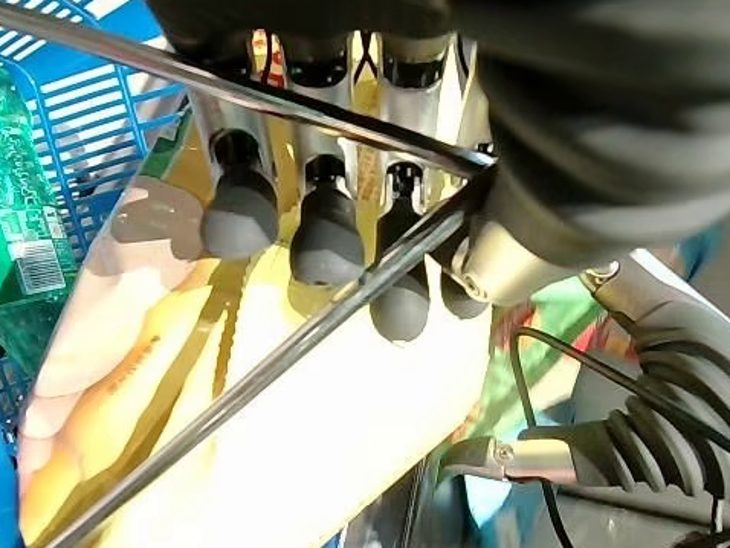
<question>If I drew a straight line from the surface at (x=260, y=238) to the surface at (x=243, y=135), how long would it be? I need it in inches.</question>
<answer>0.9 in</answer>
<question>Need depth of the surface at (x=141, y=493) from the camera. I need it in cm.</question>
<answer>11.4 cm</answer>
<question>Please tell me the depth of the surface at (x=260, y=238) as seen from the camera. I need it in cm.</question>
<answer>10.3 cm</answer>
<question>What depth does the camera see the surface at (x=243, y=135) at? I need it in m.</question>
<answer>0.105 m</answer>
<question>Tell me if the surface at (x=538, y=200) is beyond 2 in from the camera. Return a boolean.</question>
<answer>true</answer>
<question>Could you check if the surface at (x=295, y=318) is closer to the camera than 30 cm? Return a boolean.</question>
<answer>true</answer>
